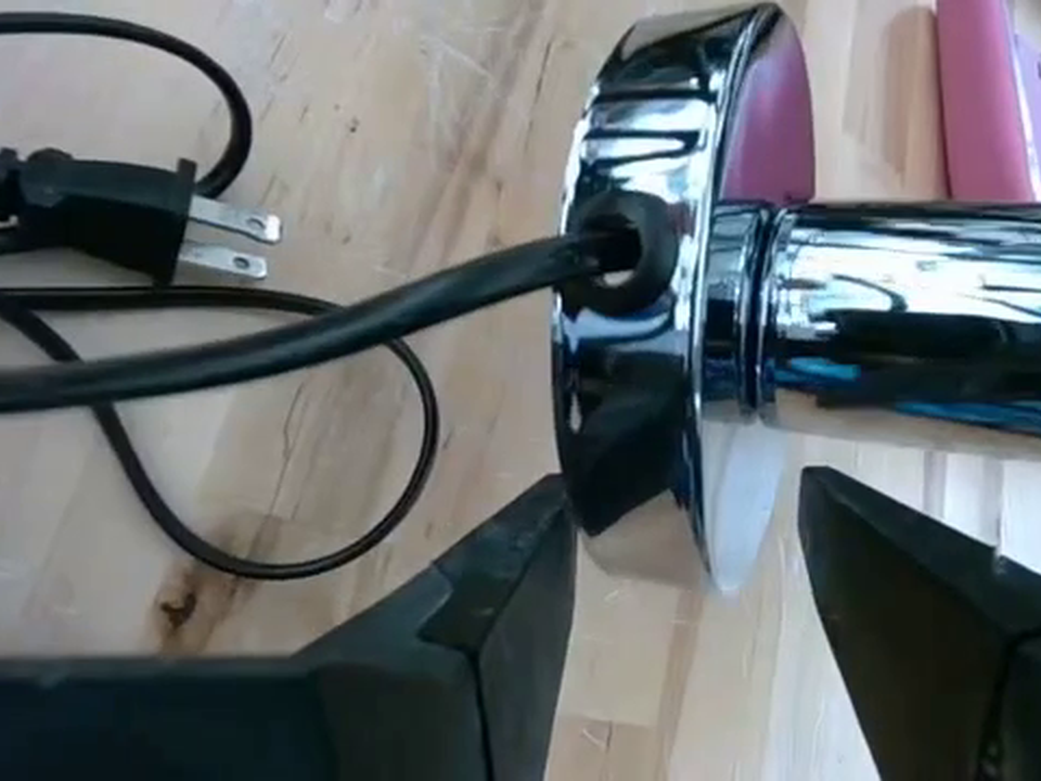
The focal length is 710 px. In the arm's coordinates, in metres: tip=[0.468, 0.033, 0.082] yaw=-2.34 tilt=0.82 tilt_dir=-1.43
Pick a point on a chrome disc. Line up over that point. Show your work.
Chrome disc: pixel (688, 521)
Going straight down, the gripper lands at: (682, 511)
Gap right in the picture: about -0.007 m
Gap up in the picture: about -0.003 m
Picture right, in the arm's axes = (cos(yaw), sin(yaw)) = (cos(-2.34), sin(-2.34)) = (-0.696, -0.718)
Picture up, in the arm's axes = (-sin(yaw), cos(yaw)) = (0.718, -0.696)
Move = gap right * picture right + gap up * picture up = -0.007 * (-0.696, -0.718) + (-0.003) * (0.718, -0.696) = (0.003, 0.007) m
Goal = tip + move = (0.468, 0.033) + (0.003, 0.007) = (0.471, 0.040) m
Length of the move = sqrt(0.003^2 + 0.007^2) = 0.008 m
Lined up before the move (within 0.02 m)? 0.008 < 0.02, so yes
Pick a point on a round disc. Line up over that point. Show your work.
Round disc: pixel (656, 315)
Going straight down, the gripper lands at: (682, 511)
Gap right in the picture: about -0.020 m
Gap up in the picture: about 0.021 m
Picture right, in the arm's axes = (cos(yaw), sin(yaw)) = (cos(-2.34), sin(-2.34)) = (-0.696, -0.718)
Picture up, in the arm's axes = (-sin(yaw), cos(yaw)) = (0.718, -0.696)
Move = gap right * picture right + gap up * picture up = -0.020 * (-0.696, -0.718) + 0.021 * (0.718, -0.696) = (0.029, 0.000) m
Goal = tip + move = (0.468, 0.033) + (0.029, 0.000) = (0.497, 0.033) m
Length of the move = sqrt(0.029^2 + 0.000^2) = 0.029 m
Lined up before the move (within 0.02 m)? 0.029 >= 0.02, so no
